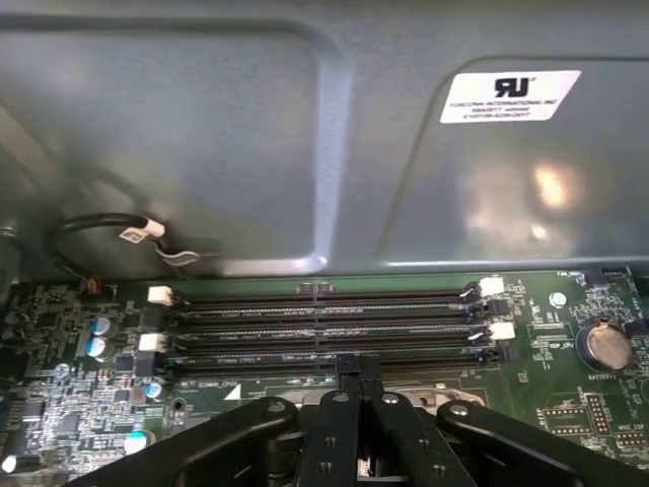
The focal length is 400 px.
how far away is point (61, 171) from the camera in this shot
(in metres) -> 0.120 metres
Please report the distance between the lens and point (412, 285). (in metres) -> 0.192 metres
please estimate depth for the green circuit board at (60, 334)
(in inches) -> 7.0 inches
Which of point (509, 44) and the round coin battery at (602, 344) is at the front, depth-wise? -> point (509, 44)
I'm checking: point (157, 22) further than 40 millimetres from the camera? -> yes
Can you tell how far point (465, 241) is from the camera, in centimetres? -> 17.2 centimetres
